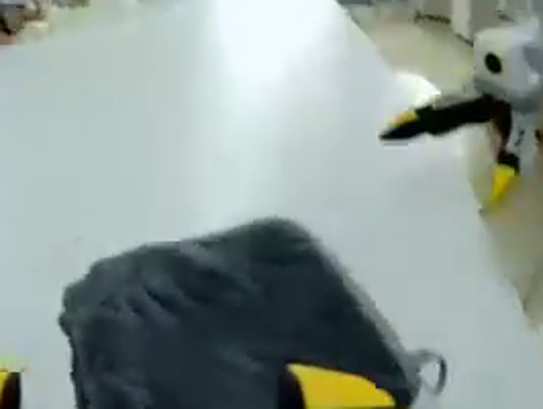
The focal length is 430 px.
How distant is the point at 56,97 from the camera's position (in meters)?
0.713

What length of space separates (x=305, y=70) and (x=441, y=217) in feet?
1.491

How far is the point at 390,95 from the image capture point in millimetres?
673

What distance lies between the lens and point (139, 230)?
40.2 centimetres

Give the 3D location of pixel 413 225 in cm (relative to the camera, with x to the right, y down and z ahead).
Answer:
(14.2, 2.2, 40.9)

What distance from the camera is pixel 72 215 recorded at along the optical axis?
1.373ft

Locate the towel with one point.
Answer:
(231, 371)

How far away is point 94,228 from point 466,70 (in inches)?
150.92

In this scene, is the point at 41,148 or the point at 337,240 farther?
the point at 41,148

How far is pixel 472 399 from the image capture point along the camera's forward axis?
0.255m

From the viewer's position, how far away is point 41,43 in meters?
1.139

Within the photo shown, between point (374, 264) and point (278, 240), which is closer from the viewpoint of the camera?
point (278, 240)

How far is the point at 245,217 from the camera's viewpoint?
41.9 cm

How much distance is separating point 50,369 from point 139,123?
0.414m

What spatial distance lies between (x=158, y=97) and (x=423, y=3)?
17.067 ft

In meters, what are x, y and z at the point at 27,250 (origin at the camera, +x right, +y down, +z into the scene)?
(-0.235, 0.049, 0.369)

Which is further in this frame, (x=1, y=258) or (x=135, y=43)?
(x=135, y=43)

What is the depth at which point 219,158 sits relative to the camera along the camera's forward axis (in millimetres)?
515
